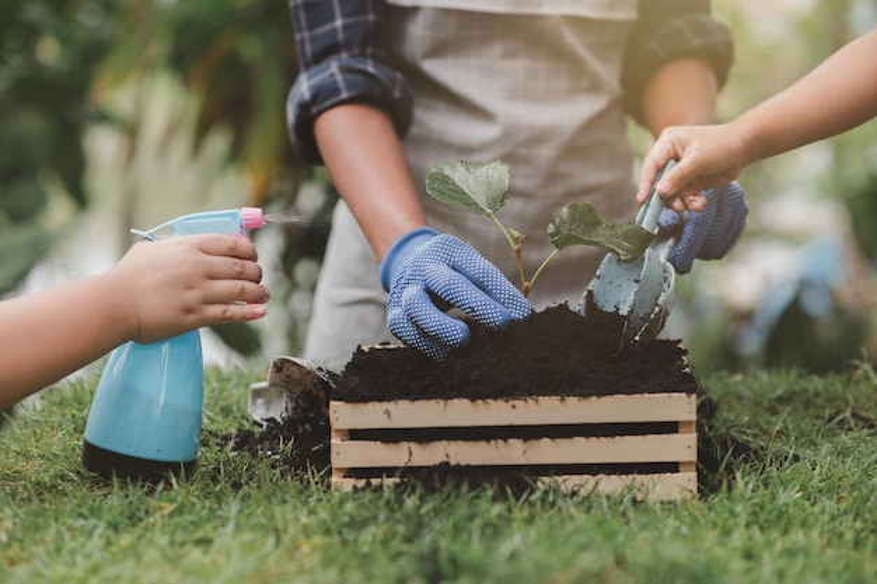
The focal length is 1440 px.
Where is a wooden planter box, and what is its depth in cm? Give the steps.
Location: (509, 441)
Opposite edges: (332, 436), (696, 444)
Size in the image = √((696 − 332)² + (444 − 436)²) = 364 px
Actual size ≈ 31.4 cm
Depth = focal length × actual size / size in the image = 1440 × 31.4 / 364 = 124.2 cm
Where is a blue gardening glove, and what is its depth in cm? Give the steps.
Location: (449, 284)
Opposite edges: (381, 273), (528, 314)
Size in the image = √((528 − 381)² + (314 − 273)²) = 153 px
Actual size ≈ 14.1 cm
Depth = focal length × actual size / size in the image = 1440 × 14.1 / 153 = 132.7 cm
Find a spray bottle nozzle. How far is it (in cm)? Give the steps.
Location: (209, 223)
Opposite edges: (130, 231), (264, 217)
Size in the image = √((264 − 130)² + (231 − 217)²) = 135 px
Actual size ≈ 12.1 cm
Depth = focal length × actual size / size in the image = 1440 × 12.1 / 135 = 129.1 cm
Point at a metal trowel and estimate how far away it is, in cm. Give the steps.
Location: (635, 284)
Opposite edges: (617, 353), (670, 161)
Size in the image = √((670 − 617)² + (353 − 161)²) = 199 px
Actual size ≈ 18.5 cm
Depth = focal length × actual size / size in the image = 1440 × 18.5 / 199 = 133.9 cm
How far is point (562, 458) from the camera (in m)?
1.24
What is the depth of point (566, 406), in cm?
122.4
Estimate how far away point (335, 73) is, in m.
1.62
